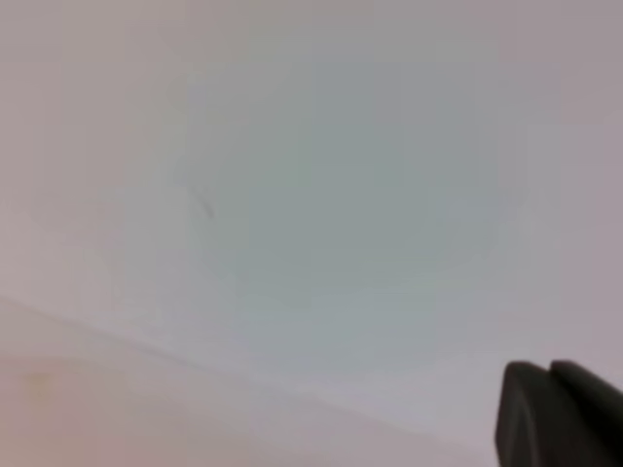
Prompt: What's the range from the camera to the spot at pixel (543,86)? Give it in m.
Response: 0.452 metres

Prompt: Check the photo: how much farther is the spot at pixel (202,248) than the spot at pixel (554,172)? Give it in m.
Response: 0.124 metres

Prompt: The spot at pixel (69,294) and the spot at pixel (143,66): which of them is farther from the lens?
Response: The spot at pixel (69,294)

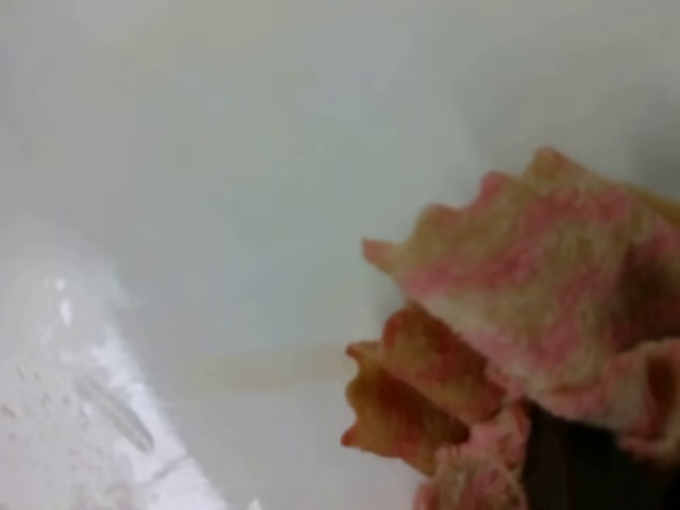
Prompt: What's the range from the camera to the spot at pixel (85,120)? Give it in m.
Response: 0.164 metres

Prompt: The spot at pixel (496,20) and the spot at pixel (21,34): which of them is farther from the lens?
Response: The spot at pixel (21,34)

